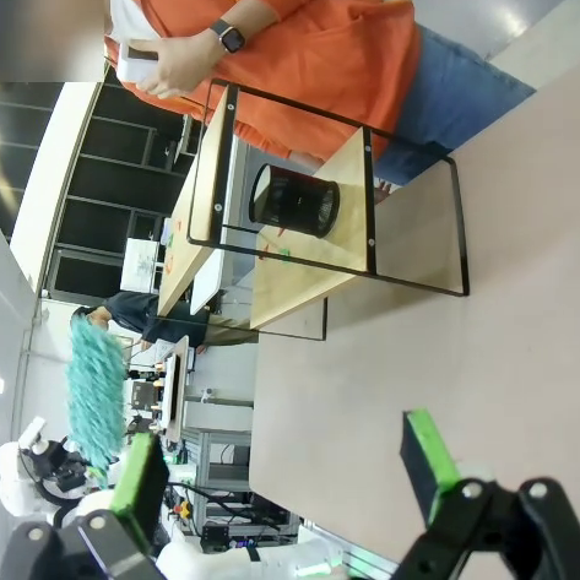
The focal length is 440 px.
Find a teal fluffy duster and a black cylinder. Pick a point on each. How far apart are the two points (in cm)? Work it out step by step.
Teal fluffy duster: at (95, 370), depth ≈ 63.1 cm
Black cylinder: at (291, 200), depth ≈ 56.1 cm
Difference in the image plane ≈ 37.9 cm
Depth difference = 63.1 - 56.1 = 7.0 cm
Straight-line distance = sqrt(difference in the image plane^2 + depth difference^2) = sqrt(37.9^2 + 7.0^2) = 38.5 cm
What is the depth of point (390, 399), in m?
0.65
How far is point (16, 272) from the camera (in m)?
4.27
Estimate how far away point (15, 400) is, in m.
4.65
